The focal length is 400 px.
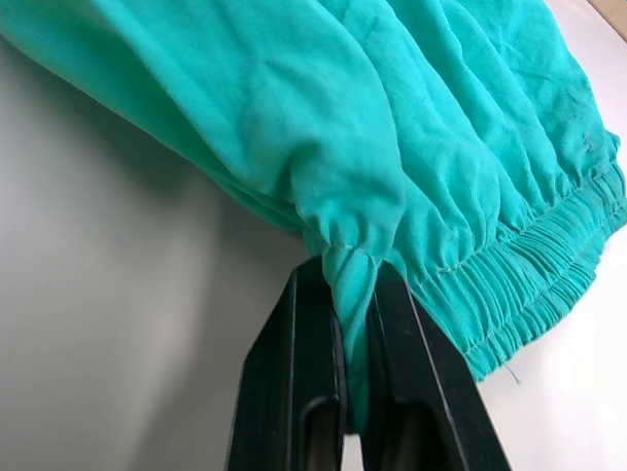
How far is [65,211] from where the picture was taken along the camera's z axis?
0.093 meters

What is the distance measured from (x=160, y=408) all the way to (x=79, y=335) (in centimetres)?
2.3

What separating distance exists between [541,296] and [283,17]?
0.102m

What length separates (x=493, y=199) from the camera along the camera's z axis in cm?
11.6

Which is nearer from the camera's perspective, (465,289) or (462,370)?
(462,370)

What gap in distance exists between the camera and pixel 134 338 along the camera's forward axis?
8.7cm

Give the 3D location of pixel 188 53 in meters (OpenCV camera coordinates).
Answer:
(-0.024, -0.035, 0.077)

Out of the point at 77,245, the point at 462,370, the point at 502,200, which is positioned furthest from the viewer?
the point at 502,200

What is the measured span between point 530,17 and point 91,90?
7.36 inches

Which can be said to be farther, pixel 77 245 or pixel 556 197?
pixel 556 197

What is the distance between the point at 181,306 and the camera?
0.093 m

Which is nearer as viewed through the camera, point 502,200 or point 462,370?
point 462,370

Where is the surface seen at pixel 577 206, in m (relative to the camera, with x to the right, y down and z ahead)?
(0.098, -0.011, 0.147)

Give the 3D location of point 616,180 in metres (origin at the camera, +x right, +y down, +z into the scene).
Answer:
(0.131, -0.024, 0.172)

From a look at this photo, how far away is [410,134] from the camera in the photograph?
107 mm

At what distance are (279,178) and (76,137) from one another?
0.059 m

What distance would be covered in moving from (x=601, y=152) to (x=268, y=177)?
160mm

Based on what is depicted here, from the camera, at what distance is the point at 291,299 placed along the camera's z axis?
66 mm

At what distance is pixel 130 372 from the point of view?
84 millimetres

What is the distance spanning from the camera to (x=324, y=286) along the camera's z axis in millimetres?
68

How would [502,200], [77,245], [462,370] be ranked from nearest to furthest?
[462,370] < [77,245] < [502,200]

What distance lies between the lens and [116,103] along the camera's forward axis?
86 millimetres

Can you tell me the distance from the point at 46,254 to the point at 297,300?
0.060 m
